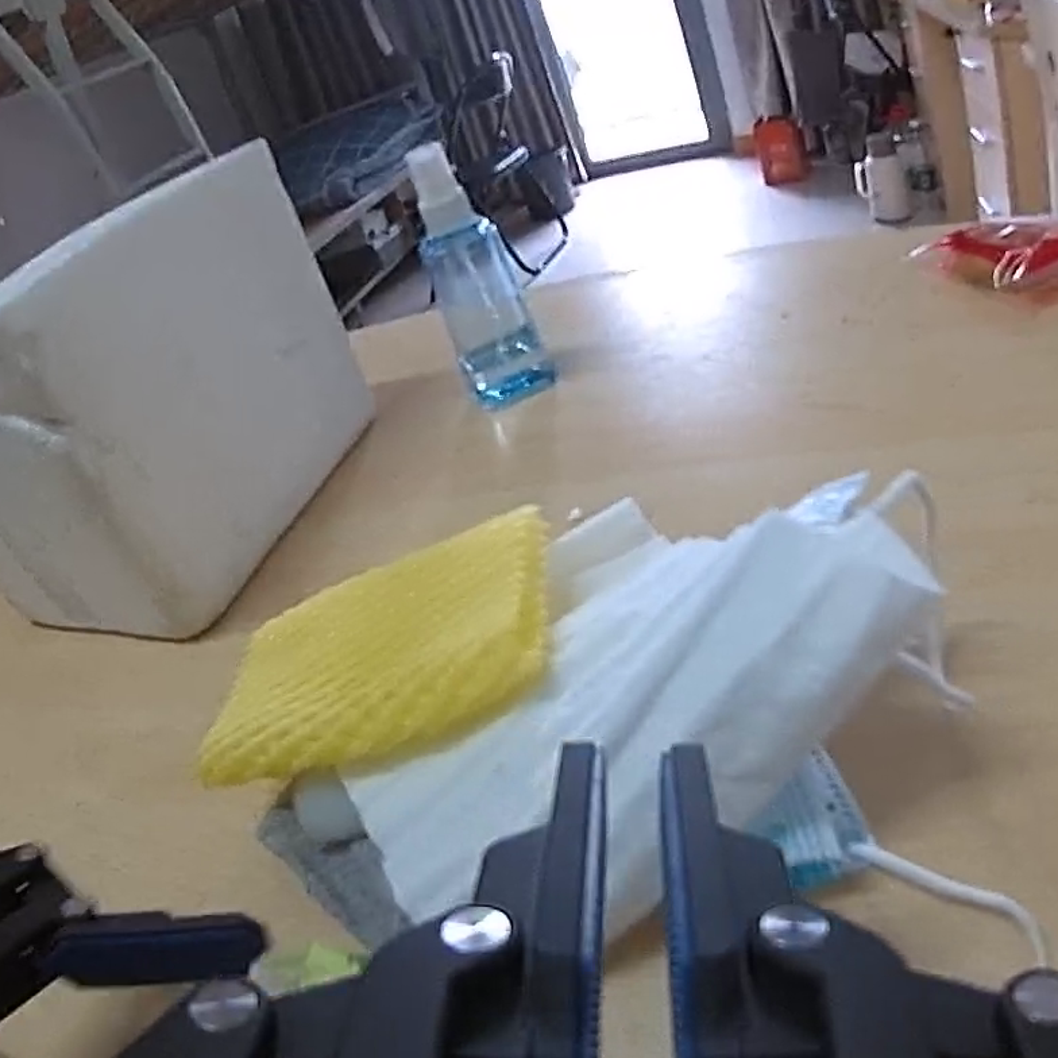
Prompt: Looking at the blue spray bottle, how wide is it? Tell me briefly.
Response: 0.038 m wide.

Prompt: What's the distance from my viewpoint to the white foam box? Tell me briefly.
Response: Maybe 0.268 m.

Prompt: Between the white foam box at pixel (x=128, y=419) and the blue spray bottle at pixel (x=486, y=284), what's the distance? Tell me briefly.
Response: My estimate is 0.170 m.

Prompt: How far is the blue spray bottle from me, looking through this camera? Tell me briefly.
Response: The blue spray bottle sits about 0.359 m away.

